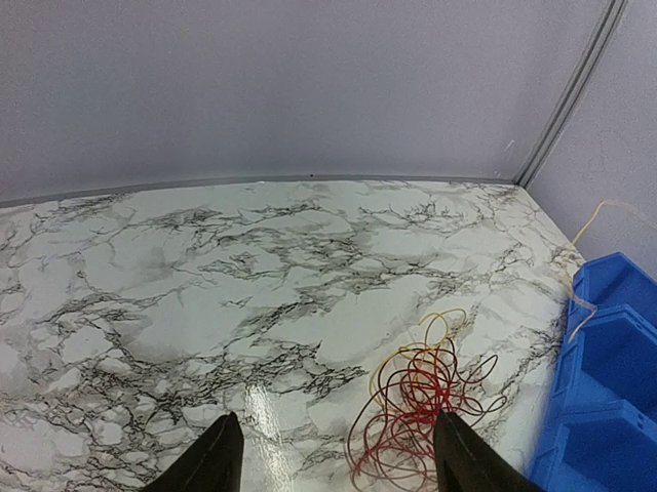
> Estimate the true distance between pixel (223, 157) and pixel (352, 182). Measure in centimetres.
21.3 cm
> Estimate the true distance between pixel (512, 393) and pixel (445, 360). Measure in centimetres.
9.8 cm
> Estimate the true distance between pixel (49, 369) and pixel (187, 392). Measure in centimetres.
15.0 cm
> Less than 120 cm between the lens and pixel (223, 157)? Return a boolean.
true
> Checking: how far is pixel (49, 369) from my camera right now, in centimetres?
24.9 cm
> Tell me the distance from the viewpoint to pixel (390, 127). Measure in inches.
21.9 in
